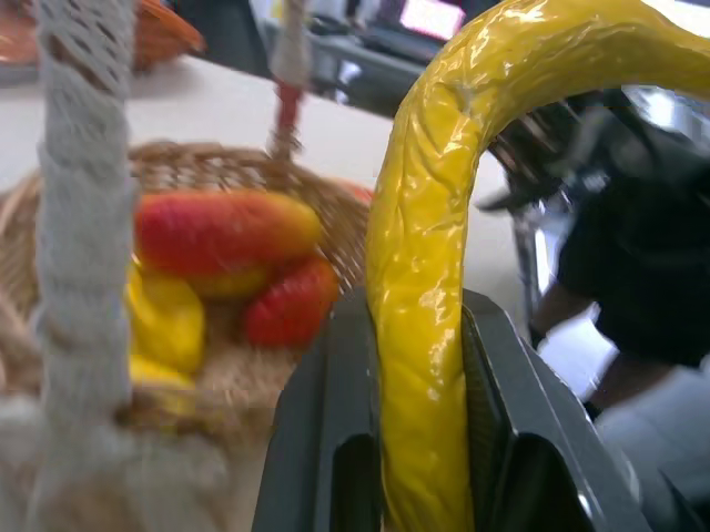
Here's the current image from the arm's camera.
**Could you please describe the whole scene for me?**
A dark gripper is holding a glossy, wrinkled yellow object that curves over at the top. Behind it, a woven basket holding red and yellow fruit-like items sits on a pale surface, with a whitish wrapped or woven upright in front on the left. A person in dark clothing and some blurry equipment can be seen in the background.

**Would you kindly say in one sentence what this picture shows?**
It shows a dark gripper grasping a shiny, curved yellow object, with a wicker basket of red and yellow fruit-like items behind it.

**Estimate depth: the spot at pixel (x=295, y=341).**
26.5 cm

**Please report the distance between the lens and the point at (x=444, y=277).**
7.4 cm

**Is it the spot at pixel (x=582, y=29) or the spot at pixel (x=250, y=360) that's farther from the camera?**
The spot at pixel (x=250, y=360)

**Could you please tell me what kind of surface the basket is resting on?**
It is resting on a pale, whitish tabletop.

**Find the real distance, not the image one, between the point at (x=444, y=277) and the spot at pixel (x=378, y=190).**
2.3 cm

